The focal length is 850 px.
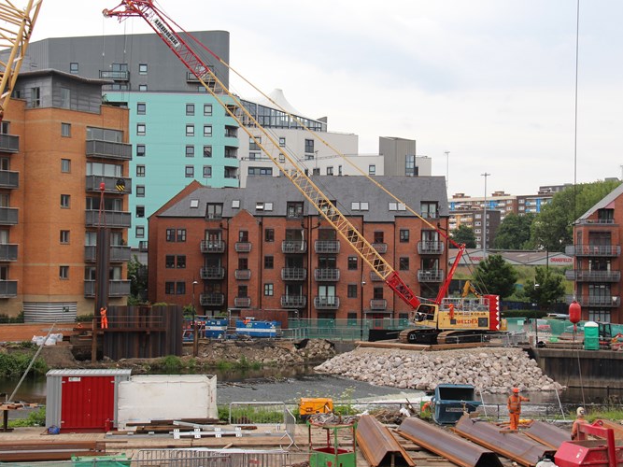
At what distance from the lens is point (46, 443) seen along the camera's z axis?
23.9 m

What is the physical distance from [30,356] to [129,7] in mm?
30205

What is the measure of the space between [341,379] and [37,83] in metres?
30.6

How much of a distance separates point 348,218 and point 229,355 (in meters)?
19.6

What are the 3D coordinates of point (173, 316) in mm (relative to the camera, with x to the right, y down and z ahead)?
(-9291, 5556, 57052)

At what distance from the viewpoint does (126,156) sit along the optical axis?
63.4m

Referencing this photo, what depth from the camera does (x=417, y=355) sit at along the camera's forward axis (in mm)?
56594

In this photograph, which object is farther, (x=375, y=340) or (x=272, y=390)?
(x=375, y=340)

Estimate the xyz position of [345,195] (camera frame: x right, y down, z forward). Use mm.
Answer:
(2955, -3330, 75360)

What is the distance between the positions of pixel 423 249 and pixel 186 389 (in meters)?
47.0

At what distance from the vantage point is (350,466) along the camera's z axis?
60.4 feet

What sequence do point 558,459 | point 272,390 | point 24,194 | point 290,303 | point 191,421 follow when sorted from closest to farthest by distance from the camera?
1. point 558,459
2. point 191,421
3. point 272,390
4. point 24,194
5. point 290,303

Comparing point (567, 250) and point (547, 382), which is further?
point (567, 250)

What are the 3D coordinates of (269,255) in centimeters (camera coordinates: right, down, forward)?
(-362, 189, 7341)

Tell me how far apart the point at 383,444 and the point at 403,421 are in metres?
4.80

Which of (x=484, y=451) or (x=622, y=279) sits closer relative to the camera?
(x=484, y=451)

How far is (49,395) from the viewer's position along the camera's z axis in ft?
87.8

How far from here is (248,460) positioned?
19562 mm

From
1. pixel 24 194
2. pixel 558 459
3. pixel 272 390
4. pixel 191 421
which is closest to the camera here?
pixel 558 459

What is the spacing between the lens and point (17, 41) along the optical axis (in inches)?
1256

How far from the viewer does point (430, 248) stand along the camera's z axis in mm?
72337

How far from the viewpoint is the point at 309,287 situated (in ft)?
238

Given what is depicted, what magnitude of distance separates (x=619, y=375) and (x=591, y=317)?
21.1 metres
